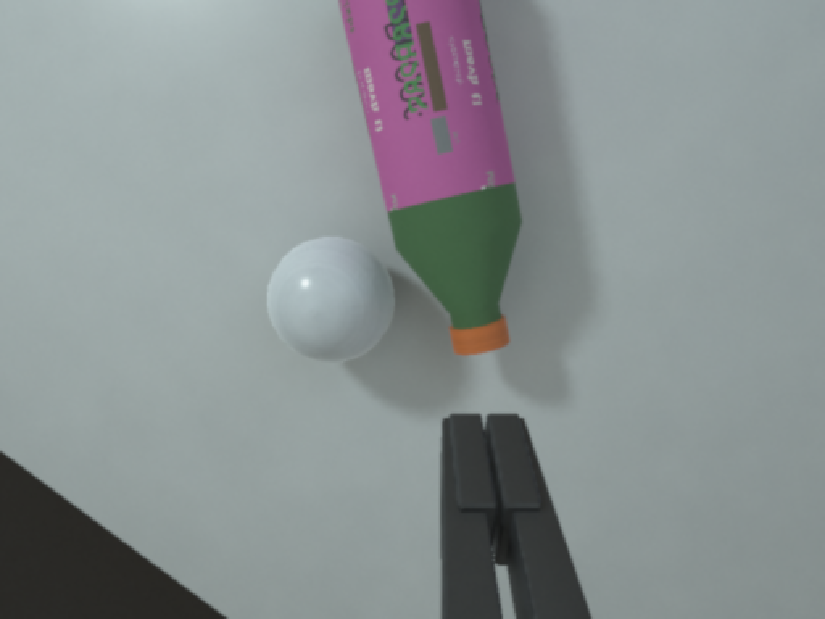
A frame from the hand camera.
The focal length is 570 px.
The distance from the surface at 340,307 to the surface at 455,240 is 6.3 cm.
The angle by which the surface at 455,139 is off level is 17 degrees.
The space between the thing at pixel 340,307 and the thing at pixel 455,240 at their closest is 1.1 cm.
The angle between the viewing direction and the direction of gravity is 13 degrees.
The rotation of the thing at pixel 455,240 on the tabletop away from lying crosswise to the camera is 77 degrees.
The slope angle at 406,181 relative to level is 30 degrees.
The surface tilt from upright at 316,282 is 65 degrees.
